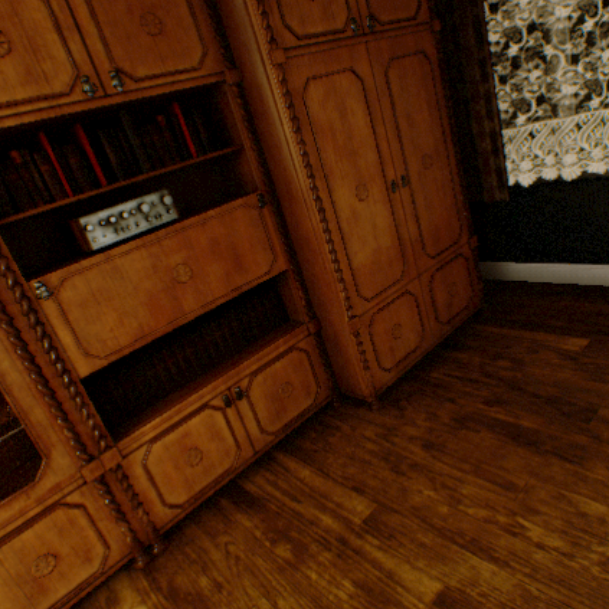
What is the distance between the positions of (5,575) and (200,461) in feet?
2.94

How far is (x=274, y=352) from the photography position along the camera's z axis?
8.67 ft

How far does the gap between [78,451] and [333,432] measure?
4.47 ft

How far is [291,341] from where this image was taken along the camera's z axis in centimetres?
272

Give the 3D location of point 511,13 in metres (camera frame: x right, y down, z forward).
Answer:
(1.42, -1.99, 3.11)

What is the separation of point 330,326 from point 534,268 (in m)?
1.99

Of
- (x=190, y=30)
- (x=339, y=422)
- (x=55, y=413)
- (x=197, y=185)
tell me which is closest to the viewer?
(x=55, y=413)

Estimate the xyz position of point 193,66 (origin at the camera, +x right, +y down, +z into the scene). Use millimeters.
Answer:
(-523, -1127, 2190)

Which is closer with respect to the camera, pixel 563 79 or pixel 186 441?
pixel 186 441

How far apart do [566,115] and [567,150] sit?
23cm

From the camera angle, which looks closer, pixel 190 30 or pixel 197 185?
pixel 190 30

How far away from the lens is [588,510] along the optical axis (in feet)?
5.91

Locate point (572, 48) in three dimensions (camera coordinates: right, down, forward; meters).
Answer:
(9.63, -9.20, 16.31)

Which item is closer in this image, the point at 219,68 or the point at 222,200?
the point at 219,68

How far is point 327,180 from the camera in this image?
7.92 ft

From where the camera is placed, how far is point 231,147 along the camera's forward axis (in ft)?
8.32

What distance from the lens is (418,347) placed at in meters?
3.03

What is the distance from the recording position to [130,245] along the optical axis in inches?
82.2

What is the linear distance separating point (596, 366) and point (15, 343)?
2.89 m

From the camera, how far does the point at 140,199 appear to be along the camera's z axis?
82.4 inches

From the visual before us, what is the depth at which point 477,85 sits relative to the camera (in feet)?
10.8

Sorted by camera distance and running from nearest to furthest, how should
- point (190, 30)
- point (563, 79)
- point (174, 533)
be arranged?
point (190, 30) < point (174, 533) < point (563, 79)

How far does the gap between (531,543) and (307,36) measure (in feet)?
7.99
